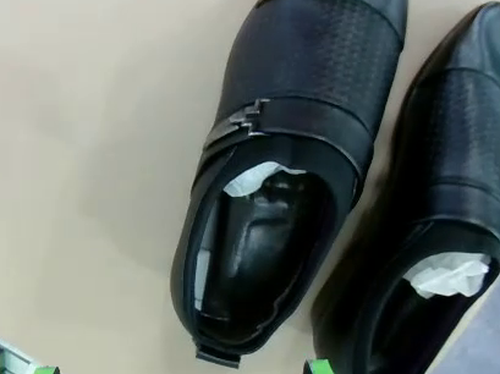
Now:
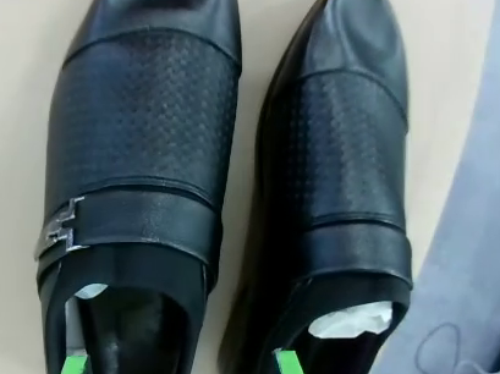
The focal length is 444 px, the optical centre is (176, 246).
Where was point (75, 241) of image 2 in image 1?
[257, 129]
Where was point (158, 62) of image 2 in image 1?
[343, 19]
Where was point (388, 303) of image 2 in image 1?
[487, 258]
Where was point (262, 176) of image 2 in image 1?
[397, 144]
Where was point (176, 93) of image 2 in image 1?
[356, 45]
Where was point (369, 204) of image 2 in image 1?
[485, 178]
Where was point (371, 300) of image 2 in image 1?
[475, 251]
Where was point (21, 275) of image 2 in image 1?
[165, 174]
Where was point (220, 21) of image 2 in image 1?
[394, 4]
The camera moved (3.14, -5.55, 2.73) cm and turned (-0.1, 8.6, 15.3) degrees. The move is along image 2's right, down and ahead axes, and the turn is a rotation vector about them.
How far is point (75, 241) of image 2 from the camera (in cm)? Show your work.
Match in image 1: (257, 129)
Lens distortion: too large to triangulate
Depth ≈ 16.7 cm
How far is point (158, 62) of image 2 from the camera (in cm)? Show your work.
Match in image 1: (343, 19)
Lens distortion: too large to triangulate
Depth ≈ 18.4 cm
